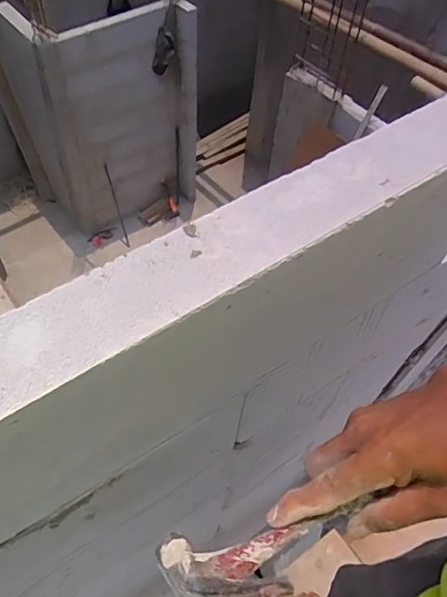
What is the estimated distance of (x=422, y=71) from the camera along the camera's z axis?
7.793ft

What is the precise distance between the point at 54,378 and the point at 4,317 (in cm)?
6.4

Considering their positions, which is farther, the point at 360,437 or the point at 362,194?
the point at 362,194

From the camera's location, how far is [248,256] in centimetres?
36.3

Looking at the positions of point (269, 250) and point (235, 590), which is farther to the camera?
point (269, 250)

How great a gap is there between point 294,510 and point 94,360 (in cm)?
15.8

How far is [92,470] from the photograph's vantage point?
0.421m

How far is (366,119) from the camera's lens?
2420 mm

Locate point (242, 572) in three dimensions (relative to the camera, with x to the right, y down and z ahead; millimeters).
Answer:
(9, 160, 273)

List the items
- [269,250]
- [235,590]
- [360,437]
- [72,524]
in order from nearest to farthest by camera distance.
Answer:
[235,590], [360,437], [269,250], [72,524]

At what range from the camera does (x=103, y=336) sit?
31.6cm

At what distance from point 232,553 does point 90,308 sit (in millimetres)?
182

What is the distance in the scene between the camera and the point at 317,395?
2.398ft

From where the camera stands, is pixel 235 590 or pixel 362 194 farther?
pixel 362 194

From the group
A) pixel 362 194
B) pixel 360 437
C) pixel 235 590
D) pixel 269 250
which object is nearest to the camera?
pixel 235 590

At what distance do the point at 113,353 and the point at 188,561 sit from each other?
0.136m

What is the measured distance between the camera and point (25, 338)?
0.310 metres

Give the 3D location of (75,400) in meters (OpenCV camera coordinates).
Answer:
(-0.102, 0.070, 0.316)

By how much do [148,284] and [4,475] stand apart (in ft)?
0.563

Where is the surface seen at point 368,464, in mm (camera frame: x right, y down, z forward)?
(84, 100, 291)

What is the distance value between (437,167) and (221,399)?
0.954ft

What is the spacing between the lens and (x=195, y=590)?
258 mm

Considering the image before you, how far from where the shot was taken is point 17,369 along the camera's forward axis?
29.6 centimetres
